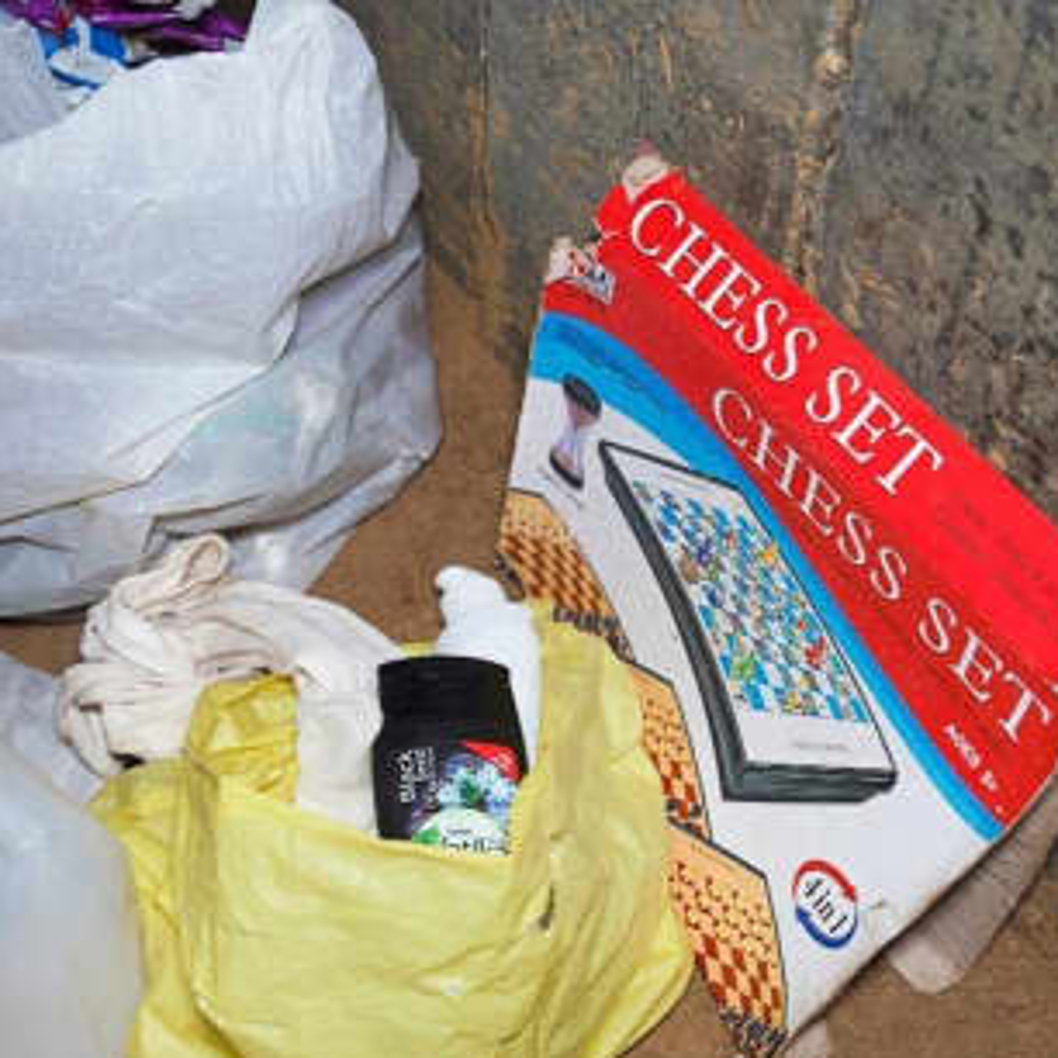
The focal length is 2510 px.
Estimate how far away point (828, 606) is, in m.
1.059
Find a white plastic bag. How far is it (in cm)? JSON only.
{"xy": [63, 233], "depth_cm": 112.0}
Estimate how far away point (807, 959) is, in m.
1.076
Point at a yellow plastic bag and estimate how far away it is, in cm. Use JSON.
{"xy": [392, 969], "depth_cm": 99.3}
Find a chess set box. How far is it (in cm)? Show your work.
Position in the image: (790, 599)
Endpoints: (617, 184), (921, 911)
Size in pixels = √((921 − 617)² + (911 − 184)²) = 788 px
Actual size ≈ 33.6 cm
Distance from the camera = focal length × actual size ÷ size in pixels = 2510 × 33.6 ÷ 788 = 107.0 cm
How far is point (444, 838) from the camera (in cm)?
99.2
